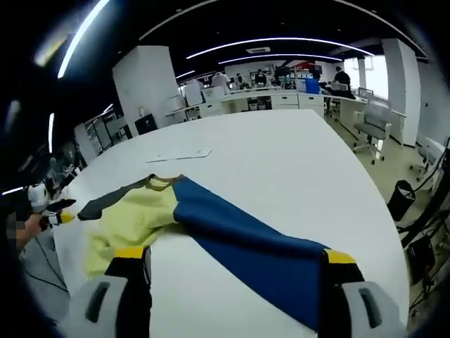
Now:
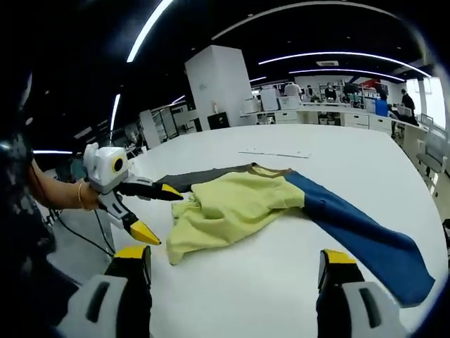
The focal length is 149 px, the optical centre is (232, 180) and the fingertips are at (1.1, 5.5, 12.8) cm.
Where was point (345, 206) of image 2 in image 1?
[226, 214]
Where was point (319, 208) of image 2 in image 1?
[191, 222]
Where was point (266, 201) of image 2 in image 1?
[146, 220]
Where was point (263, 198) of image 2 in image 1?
[145, 217]
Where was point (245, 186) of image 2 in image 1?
[137, 204]
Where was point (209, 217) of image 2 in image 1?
[106, 245]
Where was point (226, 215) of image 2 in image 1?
[110, 242]
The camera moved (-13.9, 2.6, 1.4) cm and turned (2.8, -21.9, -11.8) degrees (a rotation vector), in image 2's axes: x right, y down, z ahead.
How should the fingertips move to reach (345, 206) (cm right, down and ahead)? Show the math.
Match in image 1: (226, 214)
Lens distortion: too large to triangulate
Depth ~ 20.9 cm
Right of the camera ~ 20.5 cm
Down from the camera ~ 4.6 cm
From the fingertips = (right, down, depth) - fingertips = (20.5, 4.6, 20.9) - (1.1, 5.5, 12.8) = (19.4, -0.9, 8.1) cm
Between the fingers? no
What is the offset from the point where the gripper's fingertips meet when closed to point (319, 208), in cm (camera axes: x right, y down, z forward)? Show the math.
Match in image 1: (191, 222)
Lens distortion: too large to triangulate
Depth ~ 21.7 cm
Right of the camera ~ 14.7 cm
Down from the camera ~ 4.6 cm
From the fingertips = (right, down, depth) - fingertips = (14.7, 4.6, 21.7) - (1.1, 5.5, 12.8) = (13.6, -0.9, 8.9) cm
Between the fingers? no
